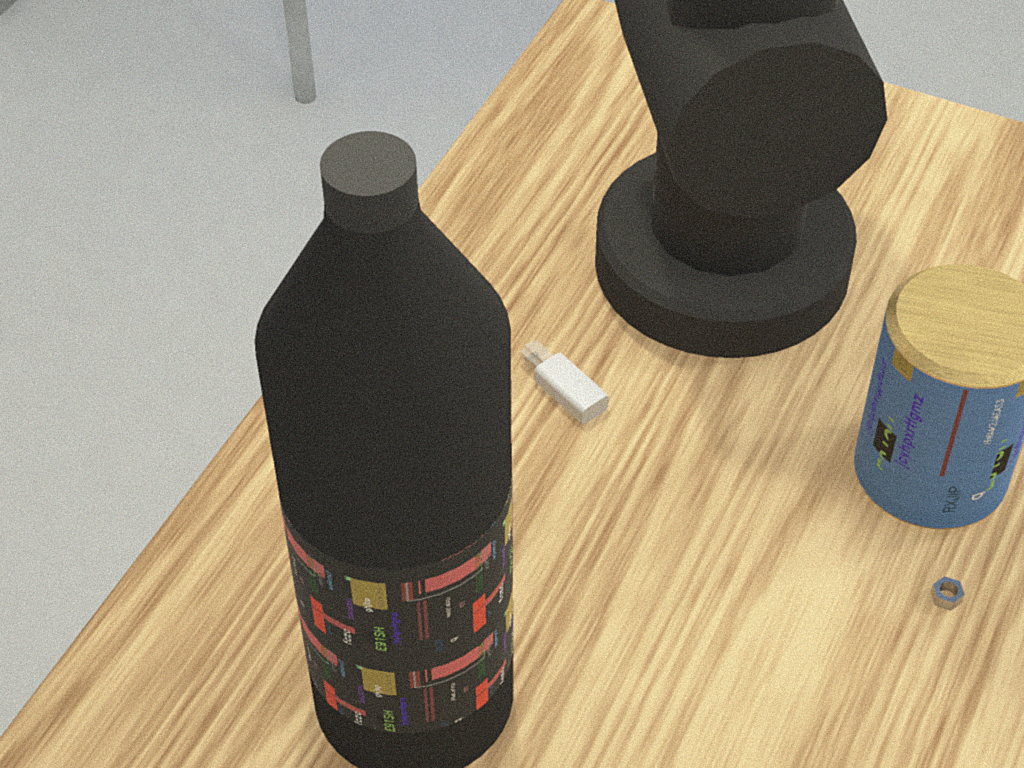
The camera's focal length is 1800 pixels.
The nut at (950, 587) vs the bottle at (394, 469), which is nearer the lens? the bottle
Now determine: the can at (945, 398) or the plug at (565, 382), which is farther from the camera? the plug
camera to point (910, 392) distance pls ~78.8cm
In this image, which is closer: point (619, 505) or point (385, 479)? point (385, 479)
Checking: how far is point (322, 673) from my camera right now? ~72.7cm
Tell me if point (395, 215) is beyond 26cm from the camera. yes
